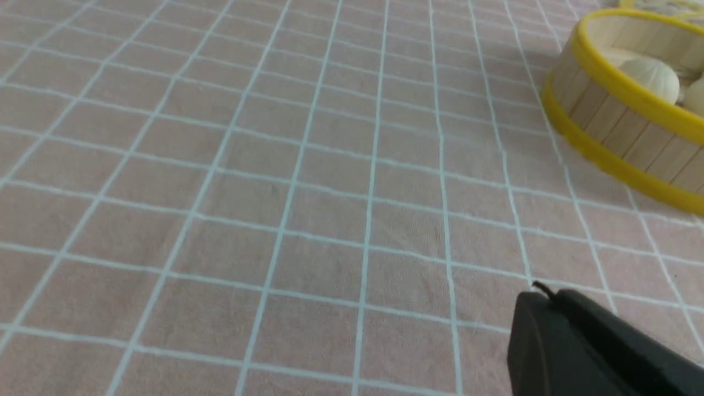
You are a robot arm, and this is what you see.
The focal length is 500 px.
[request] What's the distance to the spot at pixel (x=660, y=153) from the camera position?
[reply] 35 centimeters.
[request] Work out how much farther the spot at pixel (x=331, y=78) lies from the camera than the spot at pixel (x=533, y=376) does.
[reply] 30 centimeters.
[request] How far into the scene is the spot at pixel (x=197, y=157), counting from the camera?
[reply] 30 centimeters.
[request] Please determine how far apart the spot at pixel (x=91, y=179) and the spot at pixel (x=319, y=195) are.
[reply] 13 centimeters.
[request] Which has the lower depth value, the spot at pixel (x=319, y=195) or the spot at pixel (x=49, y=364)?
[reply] The spot at pixel (x=49, y=364).
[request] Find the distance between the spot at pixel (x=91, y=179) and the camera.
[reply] 27 centimeters.
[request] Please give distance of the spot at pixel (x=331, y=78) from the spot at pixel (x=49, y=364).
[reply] 28 centimeters.
